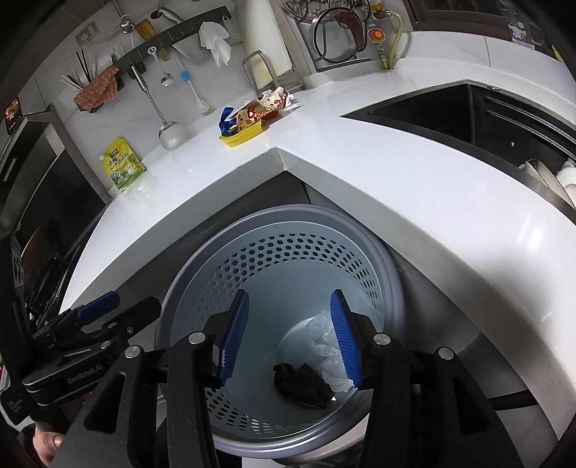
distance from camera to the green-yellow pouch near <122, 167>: 58.6 cm
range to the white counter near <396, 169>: 13.7 cm
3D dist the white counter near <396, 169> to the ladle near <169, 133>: 70.9 cm
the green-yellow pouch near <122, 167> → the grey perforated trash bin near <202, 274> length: 64.2 cm
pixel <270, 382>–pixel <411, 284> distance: 30.9 cm
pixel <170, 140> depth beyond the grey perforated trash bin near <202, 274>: 30.8 cm
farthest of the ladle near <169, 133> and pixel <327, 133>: the ladle near <169, 133>
